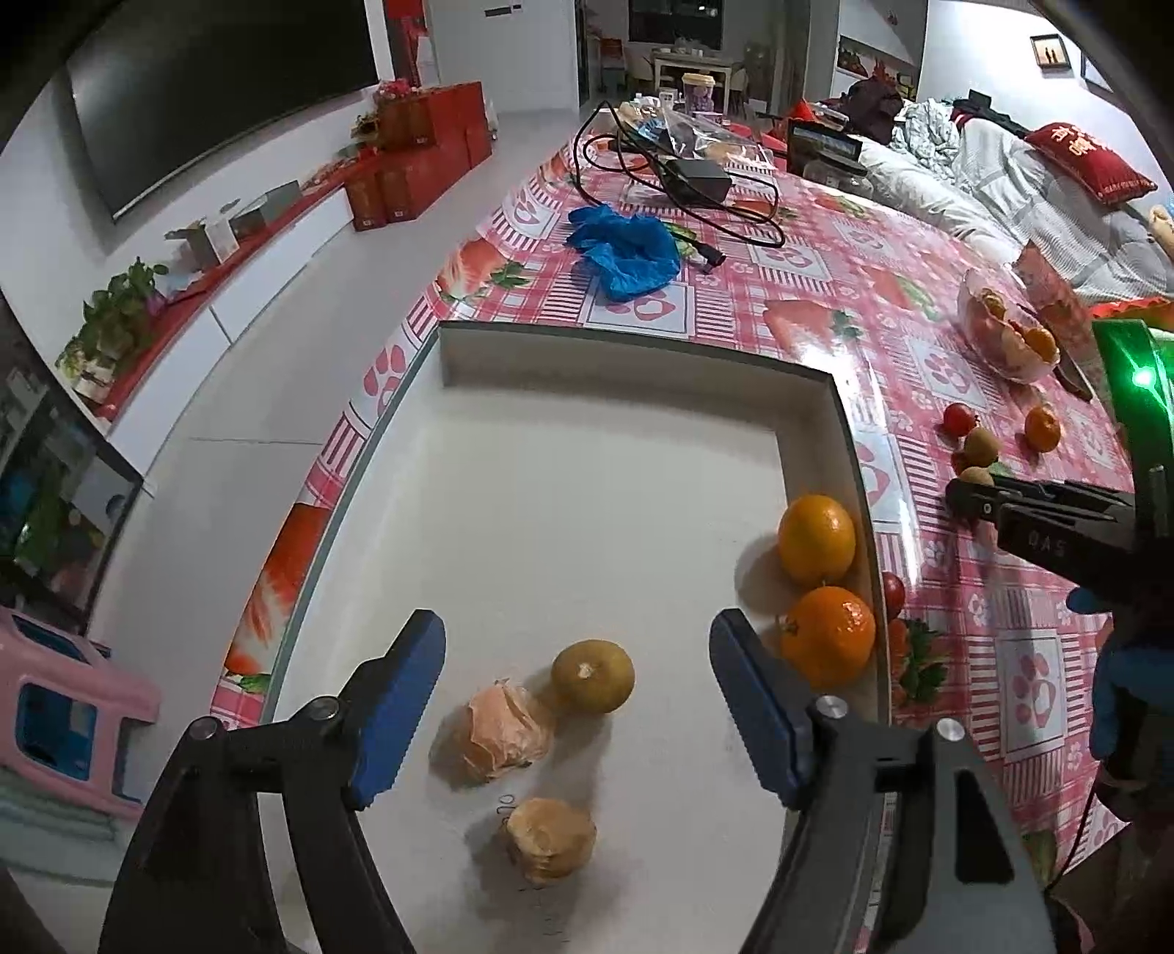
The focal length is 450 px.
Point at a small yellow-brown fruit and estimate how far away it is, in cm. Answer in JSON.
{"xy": [592, 676], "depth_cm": 13.5}
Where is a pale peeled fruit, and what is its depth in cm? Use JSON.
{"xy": [502, 731], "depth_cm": 12.2}
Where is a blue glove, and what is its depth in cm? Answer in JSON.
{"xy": [624, 246], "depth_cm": 30.8}
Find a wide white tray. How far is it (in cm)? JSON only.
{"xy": [557, 500], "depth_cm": 19.6}
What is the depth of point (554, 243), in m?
0.337
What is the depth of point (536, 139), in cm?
242.1
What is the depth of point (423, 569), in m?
0.180
